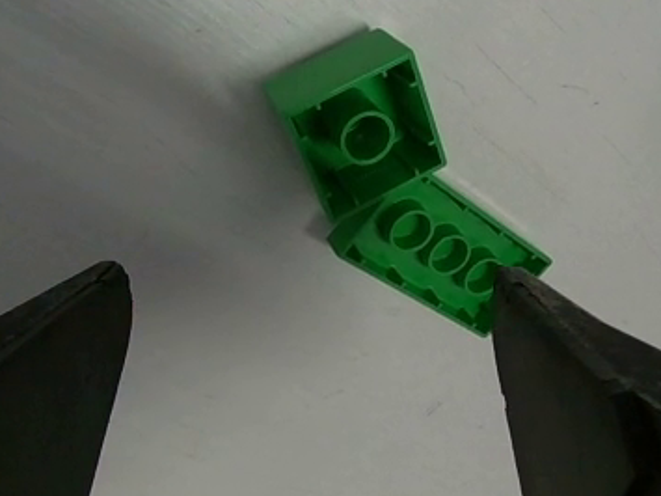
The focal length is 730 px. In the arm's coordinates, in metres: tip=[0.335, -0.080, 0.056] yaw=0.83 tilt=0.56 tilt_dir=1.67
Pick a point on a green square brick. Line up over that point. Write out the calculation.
Green square brick: pixel (358, 116)
Going straight down, the gripper lands at: (247, 191)
Offset right in the picture ≈ 0.020 m
Offset up in the picture ≈ 0.026 m
Picture right, in the arm's axes = (cos(yaw), sin(yaw)) = (cos(0.83), sin(0.83)) = (0.675, 0.738)
Picture up, in the arm's axes = (-sin(yaw), cos(yaw)) = (-0.738, 0.675)
Move = offset right × picture right + offset up × picture up = 0.020 × (0.675, 0.738) + 0.026 × (-0.738, 0.675) = (-0.006, 0.032) m
New position = tip + move = (0.335, -0.080) + (-0.006, 0.032) = (0.329, -0.048) m
Length of the move = √((-0.006)² + 0.032²) = 0.033 m
Already lined up (within 0.02 m)? 0.033 ≥ 0.02, so no
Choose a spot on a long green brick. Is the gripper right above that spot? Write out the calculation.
Long green brick: pixel (438, 248)
Going straight down, the gripper lands at: (247, 191)
Offset right in the picture ≈ 0.053 m
Offset up in the picture ≈ -0.025 m
Picture right, in the arm's axes = (cos(yaw), sin(yaw)) = (cos(0.83), sin(0.83)) = (0.675, 0.738)
Picture up, in the arm's axes = (-sin(yaw), cos(yaw)) = (-0.738, 0.675)
Move = offset right × picture right + offset up × picture up = 0.053 × (0.675, 0.738) + (-0.025) × (-0.738, 0.675) = (0.054, 0.022) m
New position = tip + move = (0.335, -0.080) + (0.054, 0.022) = (0.389, -0.058) m
Length of the move = √(0.054² + 0.022²) = 0.058 m
Lined up (within 0.02 m)? 0.058 ≥ 0.02, so no
